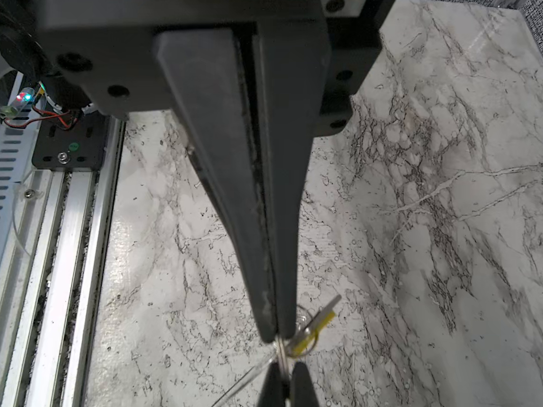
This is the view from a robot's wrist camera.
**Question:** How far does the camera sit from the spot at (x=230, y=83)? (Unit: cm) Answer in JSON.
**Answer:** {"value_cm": 8.0}

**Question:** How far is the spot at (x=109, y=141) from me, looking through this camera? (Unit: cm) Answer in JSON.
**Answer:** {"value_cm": 40.5}

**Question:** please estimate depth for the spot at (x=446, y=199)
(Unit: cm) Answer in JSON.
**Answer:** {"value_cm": 42.3}

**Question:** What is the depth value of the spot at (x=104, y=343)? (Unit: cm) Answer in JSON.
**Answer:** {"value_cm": 32.2}

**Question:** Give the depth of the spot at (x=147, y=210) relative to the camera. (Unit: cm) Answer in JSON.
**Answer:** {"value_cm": 37.6}

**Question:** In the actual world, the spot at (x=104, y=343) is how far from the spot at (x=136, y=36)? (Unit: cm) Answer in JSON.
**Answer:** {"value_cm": 32.0}

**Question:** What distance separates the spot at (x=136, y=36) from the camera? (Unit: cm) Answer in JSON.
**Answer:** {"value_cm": 8.1}

